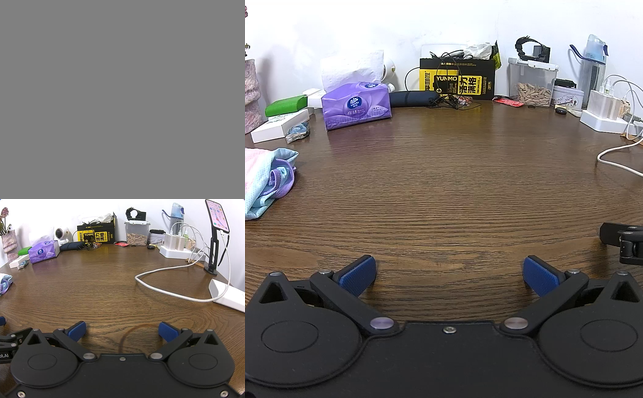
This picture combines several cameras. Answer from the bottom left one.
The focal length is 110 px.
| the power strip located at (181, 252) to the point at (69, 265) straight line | 39 cm. |
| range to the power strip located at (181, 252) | 36 cm. |
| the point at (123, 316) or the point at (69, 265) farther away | The point at (69, 265). |
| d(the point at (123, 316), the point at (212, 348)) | 13 cm. |
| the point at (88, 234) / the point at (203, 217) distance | 64 cm. |
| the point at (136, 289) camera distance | 22 cm. |
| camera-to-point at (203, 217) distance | 41 cm. |
